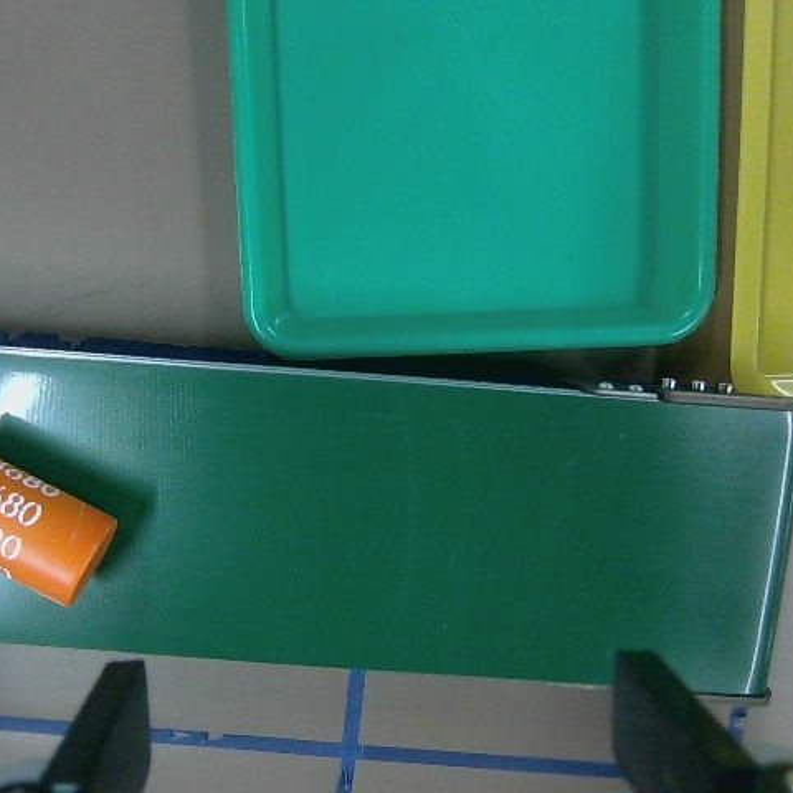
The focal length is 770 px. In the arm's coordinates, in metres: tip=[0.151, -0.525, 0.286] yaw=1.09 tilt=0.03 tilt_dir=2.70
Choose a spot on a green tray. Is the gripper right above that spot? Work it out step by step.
Green tray: pixel (474, 174)
Spot straight below the gripper: (345, 478)
Error right in the image ≈ 0.076 m
Error up in the image ≈ 0.158 m
Image right, in the arm's axes = (cos(yaw), sin(yaw)) = (cos(1.09), sin(1.09)) = (0.462, 0.887)
Image up, in the arm's axes = (-sin(yaw), cos(yaw)) = (-0.887, 0.462)
Move = error right × image right + error up × image up = 0.076 × (0.462, 0.887) + 0.158 × (-0.887, 0.462) = (-0.105, 0.140) m
Target = tip + move = (0.151, -0.525) + (-0.105, 0.140) = (0.046, -0.385) m
Length of the move = √((-0.105)² + 0.140²) = 0.175 m
Lined up (within 0.02 m)? 0.175 ≥ 0.02, so no
